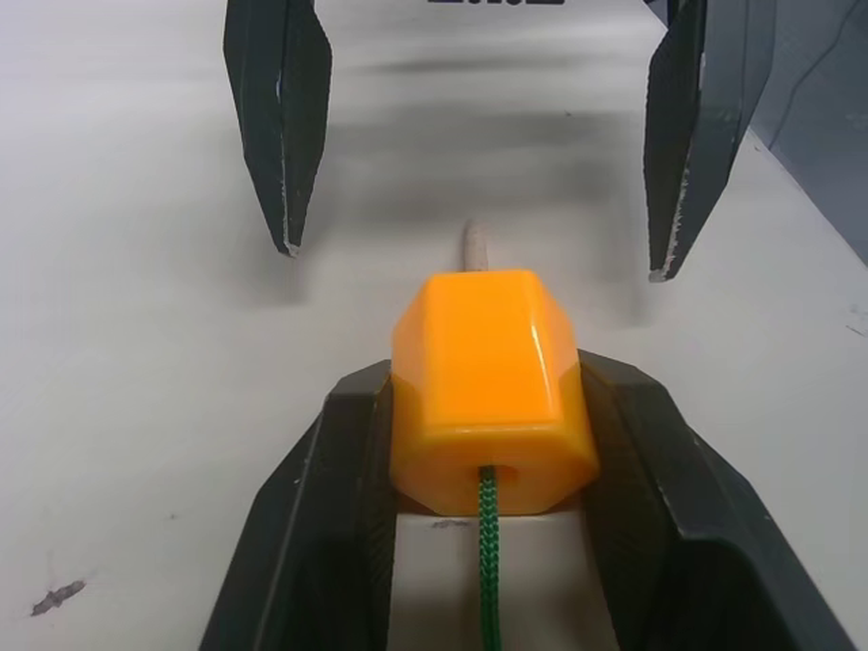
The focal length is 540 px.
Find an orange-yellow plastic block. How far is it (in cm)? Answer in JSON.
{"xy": [486, 379], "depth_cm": 7.6}
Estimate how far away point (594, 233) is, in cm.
12.7
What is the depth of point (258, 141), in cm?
10.2
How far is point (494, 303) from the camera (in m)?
0.084
